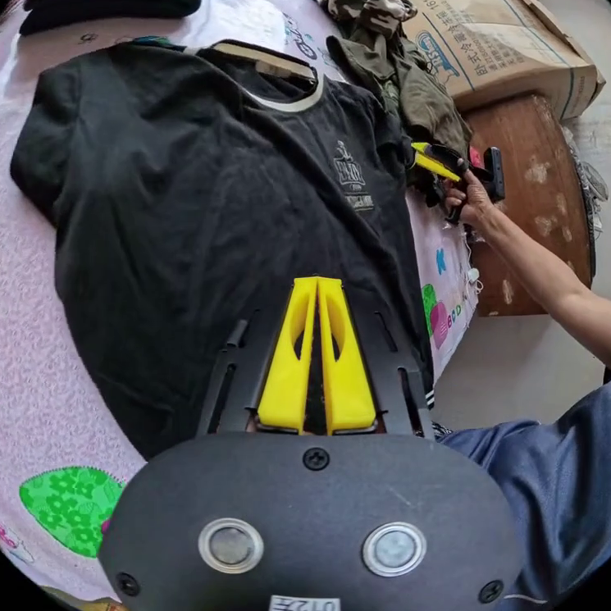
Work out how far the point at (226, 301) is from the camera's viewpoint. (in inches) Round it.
Approx. 9 inches
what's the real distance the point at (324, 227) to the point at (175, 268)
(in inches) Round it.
Approx. 8 inches
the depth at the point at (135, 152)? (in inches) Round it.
Approx. 5 inches
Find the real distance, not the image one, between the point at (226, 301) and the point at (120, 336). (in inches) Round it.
Approx. 4 inches
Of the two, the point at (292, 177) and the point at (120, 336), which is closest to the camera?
The point at (120, 336)
